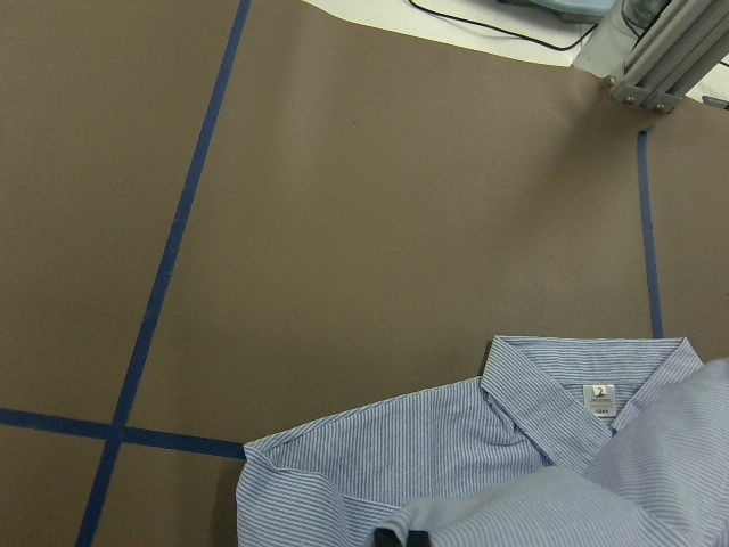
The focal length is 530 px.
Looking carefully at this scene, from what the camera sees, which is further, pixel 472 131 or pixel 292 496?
pixel 472 131

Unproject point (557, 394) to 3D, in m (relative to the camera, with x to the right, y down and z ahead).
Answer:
(0.145, 0.089, 0.400)

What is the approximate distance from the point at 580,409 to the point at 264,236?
27.5 cm

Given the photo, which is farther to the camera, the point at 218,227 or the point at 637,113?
the point at 637,113

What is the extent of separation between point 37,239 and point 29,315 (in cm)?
5.7

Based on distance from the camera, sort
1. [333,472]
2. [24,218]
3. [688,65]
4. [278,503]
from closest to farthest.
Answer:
[278,503] → [333,472] → [24,218] → [688,65]

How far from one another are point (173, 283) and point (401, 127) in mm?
239

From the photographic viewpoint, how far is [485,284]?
0.429 m

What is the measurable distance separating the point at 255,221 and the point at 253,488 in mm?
197

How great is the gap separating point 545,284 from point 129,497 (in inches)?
13.46

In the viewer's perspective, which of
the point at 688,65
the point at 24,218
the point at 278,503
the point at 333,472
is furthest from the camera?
the point at 688,65

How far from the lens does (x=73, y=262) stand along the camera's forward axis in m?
0.382

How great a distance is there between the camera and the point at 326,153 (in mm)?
453

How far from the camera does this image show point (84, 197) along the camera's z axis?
40.2cm

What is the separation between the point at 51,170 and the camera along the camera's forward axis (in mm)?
406

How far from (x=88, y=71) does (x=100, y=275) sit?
0.188 meters

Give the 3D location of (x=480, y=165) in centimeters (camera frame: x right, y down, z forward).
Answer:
(10.3, -9.9, 47.3)

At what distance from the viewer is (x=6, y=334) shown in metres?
0.356

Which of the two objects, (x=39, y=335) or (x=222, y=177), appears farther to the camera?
(x=222, y=177)

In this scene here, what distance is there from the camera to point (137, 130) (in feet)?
1.416

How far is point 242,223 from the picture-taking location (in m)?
0.415

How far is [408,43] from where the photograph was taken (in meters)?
0.515

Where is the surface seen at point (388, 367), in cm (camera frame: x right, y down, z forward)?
(1.8, 6.7, 39.1)
